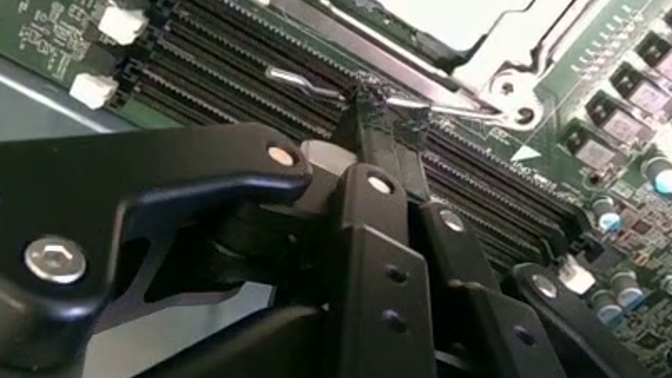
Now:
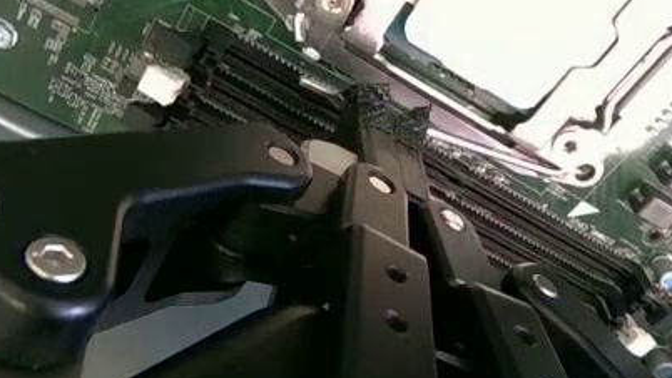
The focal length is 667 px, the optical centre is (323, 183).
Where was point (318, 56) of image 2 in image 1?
[268, 1]
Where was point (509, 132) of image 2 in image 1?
[449, 76]
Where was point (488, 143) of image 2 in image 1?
[432, 87]
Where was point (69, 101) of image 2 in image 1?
[39, 47]
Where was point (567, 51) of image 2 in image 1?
out of view
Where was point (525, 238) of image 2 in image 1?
[472, 182]
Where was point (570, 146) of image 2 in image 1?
[507, 88]
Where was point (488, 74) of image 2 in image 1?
[426, 17]
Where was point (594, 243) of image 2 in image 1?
[537, 186]
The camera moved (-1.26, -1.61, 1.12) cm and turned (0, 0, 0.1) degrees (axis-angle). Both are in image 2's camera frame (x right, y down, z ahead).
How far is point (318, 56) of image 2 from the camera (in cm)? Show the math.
Same point in image 1: (268, 1)
Lens distortion: small
Without the rotation = (268, 1) rotated by (0, 0, -0.1) degrees = (268, 1)
Disparity in y = 1 - 56 = -55 px
Pixels from centre = 1 - 183 = -182 px
Depth = (focal length · move down - pixels from centre · move ahead) / disparity = (667 · (-1.61) - (-182) · 1.12) / (-55) = (-1073.87 - (-203.84)) / (-55) = -870.03 / (-55) = 15.8 cm
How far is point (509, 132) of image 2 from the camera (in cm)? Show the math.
Same point in image 1: (449, 76)
Lens distortion: small
Without the rotation = (449, 76) rotated by (0, 0, -0.1) degrees = (449, 76)
Disparity in x = 449 - 509 = -60 px
Pixels from centre = 449 - 323 = 126 px
Depth = (focal length · move right - pixels from centre · move ahead) / disparity = (667 · (-1.26) - 126 · 1.12) / (-60) = (-840.42 - 141.12) / (-60) = -981.54 / (-60) = 16.4 cm
